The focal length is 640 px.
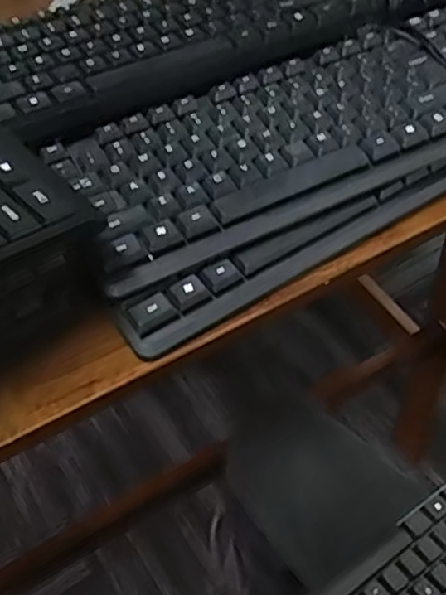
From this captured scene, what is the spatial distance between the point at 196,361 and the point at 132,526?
32.3 cm

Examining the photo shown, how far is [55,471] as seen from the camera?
111.1 centimetres

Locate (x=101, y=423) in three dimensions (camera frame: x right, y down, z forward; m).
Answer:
(-0.220, 0.229, 1.165)

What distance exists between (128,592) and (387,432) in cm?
54.3

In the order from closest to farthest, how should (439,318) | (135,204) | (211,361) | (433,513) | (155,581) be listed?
(135,204)
(433,513)
(439,318)
(155,581)
(211,361)

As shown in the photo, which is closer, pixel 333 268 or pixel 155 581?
pixel 333 268

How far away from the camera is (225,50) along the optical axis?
18.32 inches

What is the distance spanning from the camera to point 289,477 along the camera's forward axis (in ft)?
1.766

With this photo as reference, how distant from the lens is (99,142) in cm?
43.2

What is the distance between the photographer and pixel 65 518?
3.554 feet

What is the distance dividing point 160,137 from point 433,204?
0.194m

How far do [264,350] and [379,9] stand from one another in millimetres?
840

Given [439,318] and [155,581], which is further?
[155,581]

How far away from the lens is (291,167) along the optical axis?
1.359 feet

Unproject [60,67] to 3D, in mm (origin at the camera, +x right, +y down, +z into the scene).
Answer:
(-107, -150, 445)

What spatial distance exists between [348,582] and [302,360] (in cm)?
79.1

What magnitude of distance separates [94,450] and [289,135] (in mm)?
843

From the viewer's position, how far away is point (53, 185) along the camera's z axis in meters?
0.330

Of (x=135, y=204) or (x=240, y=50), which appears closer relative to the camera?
(x=135, y=204)

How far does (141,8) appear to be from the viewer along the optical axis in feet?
1.627

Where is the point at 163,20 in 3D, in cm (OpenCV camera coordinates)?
(-4.2, -19.8, 48.5)

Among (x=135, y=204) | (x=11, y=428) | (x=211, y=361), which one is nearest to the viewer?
(x=11, y=428)

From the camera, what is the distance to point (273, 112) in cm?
44.3
